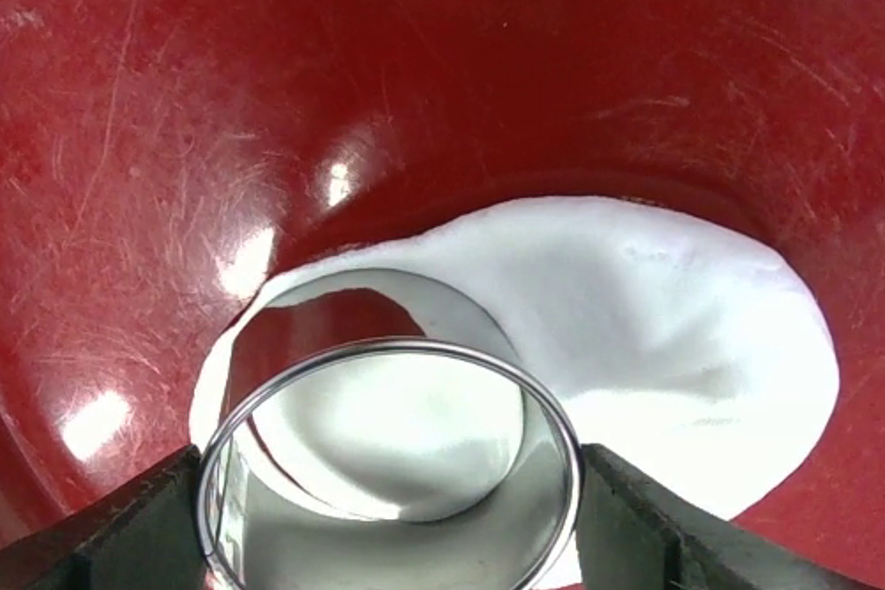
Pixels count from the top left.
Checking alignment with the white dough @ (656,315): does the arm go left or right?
right
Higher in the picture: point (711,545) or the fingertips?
The fingertips
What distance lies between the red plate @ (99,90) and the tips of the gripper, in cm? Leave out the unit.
9
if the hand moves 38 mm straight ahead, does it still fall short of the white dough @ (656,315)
No
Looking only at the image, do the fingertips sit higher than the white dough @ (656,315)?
No
